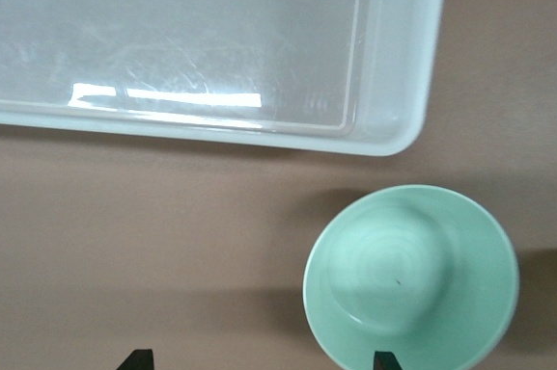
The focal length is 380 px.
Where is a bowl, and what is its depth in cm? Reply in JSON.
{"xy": [413, 276], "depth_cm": 25.6}
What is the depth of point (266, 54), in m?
0.23
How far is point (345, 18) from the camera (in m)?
0.22
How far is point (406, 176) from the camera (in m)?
0.24
